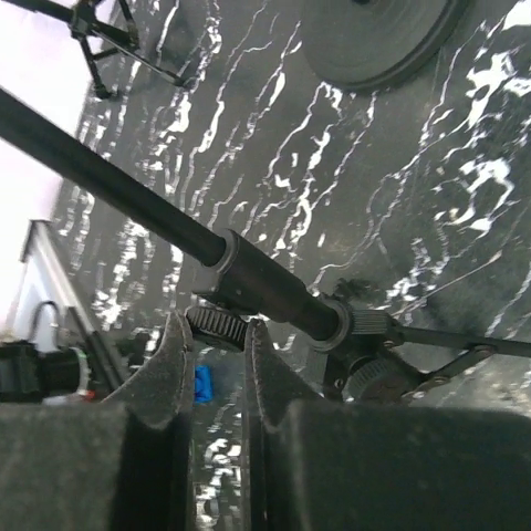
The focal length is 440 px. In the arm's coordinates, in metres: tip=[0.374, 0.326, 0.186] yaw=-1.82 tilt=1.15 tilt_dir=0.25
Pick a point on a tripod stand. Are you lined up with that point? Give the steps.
Tripod stand: at (81, 19)
Where the gripper would land if lowered straight down: (427, 314)
Gap right in the picture ~ -0.299 m
Gap up in the picture ~ 0.293 m
Picture right, in the arm's axes = (cos(yaw), sin(yaw)) = (cos(-1.82), sin(-1.82)) = (-0.247, -0.969)
Picture up, in the arm's axes = (-sin(yaw), cos(yaw)) = (0.969, -0.247)
Move = gap right * picture right + gap up * picture up = -0.299 * (-0.247, -0.969) + 0.293 * (0.969, -0.247) = (0.358, 0.217) m
New position = tip + move = (0.374, 0.326) + (0.358, 0.217) = (0.732, 0.543) m
Distance to move = sqrt(0.358**2 + 0.217**2) = 0.419 m
Lined up (within 0.02 m)? 0.419 >= 0.02, so no
